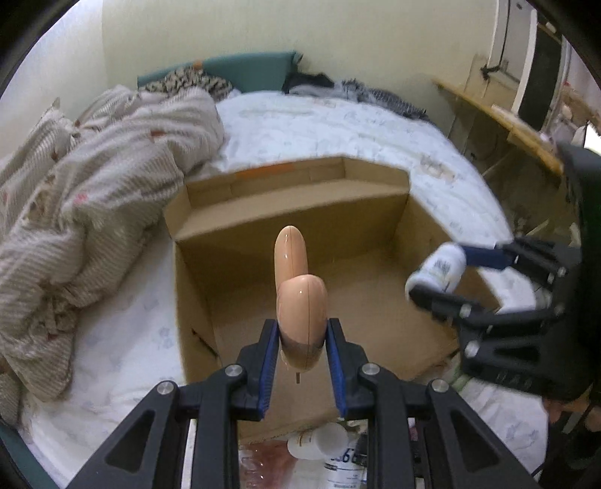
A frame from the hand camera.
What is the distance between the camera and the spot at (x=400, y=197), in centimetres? 26.3 centimetres.
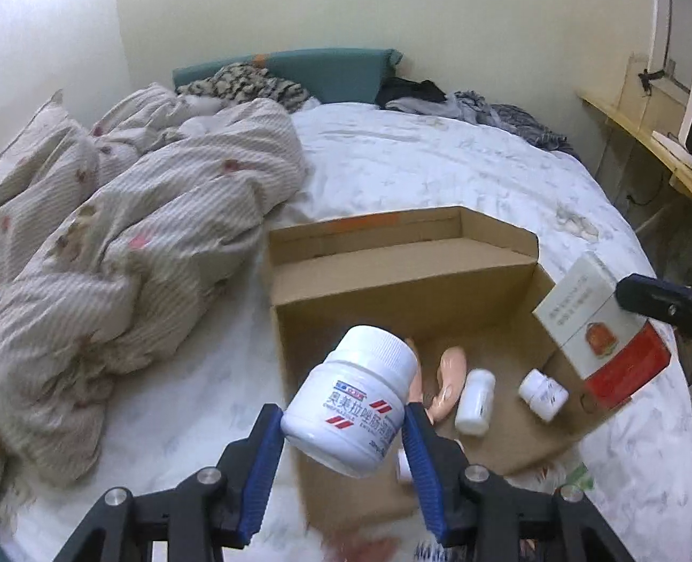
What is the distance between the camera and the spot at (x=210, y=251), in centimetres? 31.7 centimetres.
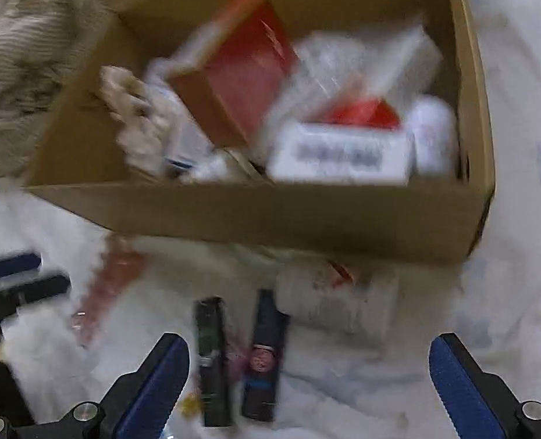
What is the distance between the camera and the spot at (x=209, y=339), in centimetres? 19.9 centimetres.
